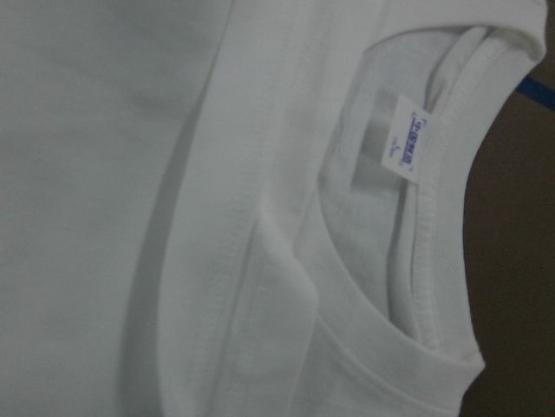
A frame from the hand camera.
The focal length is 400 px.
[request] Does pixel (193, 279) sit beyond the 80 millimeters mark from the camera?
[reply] Yep.
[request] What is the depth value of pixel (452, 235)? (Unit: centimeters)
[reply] About 17.4 centimeters.
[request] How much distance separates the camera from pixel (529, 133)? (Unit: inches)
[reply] About 7.6 inches.
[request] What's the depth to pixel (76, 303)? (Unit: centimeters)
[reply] About 13.8 centimeters.
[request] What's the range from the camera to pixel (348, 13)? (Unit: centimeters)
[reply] About 16.7 centimeters.
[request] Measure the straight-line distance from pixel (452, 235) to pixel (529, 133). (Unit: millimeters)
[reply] About 70 millimeters.
